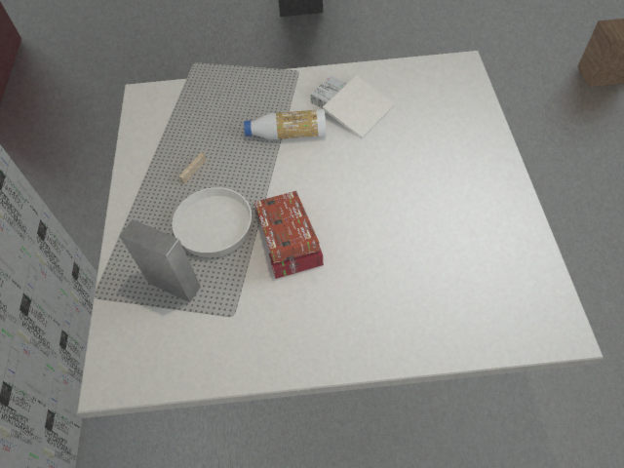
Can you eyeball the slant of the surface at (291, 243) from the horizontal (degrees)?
about 15°

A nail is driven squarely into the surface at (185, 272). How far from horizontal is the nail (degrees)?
about 0°

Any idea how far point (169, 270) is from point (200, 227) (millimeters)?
about 167 mm

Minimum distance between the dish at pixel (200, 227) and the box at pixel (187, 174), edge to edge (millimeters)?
about 48 mm

